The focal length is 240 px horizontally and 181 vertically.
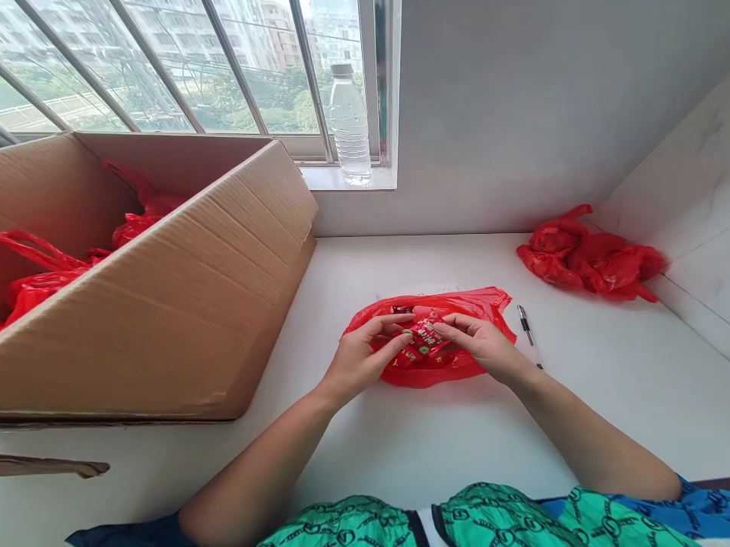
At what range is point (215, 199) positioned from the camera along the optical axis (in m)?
0.263

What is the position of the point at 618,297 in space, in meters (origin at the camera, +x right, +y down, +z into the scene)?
(0.501, 0.063, 0.406)

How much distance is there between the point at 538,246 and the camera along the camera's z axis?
1.599 feet

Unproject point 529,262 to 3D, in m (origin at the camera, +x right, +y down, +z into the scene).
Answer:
(0.357, -0.032, 0.476)

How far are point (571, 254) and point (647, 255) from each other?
0.127 m

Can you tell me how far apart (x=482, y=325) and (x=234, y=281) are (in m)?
0.295

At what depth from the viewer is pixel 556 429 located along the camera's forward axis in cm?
23.3

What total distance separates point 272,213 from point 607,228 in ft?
2.408

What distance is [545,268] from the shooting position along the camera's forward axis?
1.434 feet

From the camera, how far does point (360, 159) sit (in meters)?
0.476

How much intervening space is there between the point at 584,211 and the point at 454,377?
607mm

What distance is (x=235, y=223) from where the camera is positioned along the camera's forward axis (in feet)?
0.923

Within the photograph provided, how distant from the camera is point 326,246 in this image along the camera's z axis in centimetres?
61.2

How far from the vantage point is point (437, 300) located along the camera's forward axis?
37.3 centimetres

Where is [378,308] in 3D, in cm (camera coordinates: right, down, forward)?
(2.2, 7.1, 36.9)

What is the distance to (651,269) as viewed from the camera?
414 millimetres
